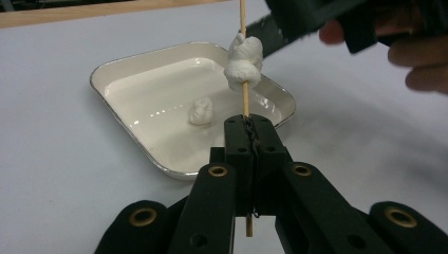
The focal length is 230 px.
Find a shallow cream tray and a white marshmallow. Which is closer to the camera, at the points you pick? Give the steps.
Shallow cream tray: pixel (148, 85), depth ≈ 23.1 cm
White marshmallow: pixel (201, 110), depth ≈ 19.9 cm
Compare the depths: 19.9 < 23.1
Answer: white marshmallow
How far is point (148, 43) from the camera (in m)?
0.291
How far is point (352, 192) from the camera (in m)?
0.183
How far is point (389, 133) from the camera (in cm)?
24.3
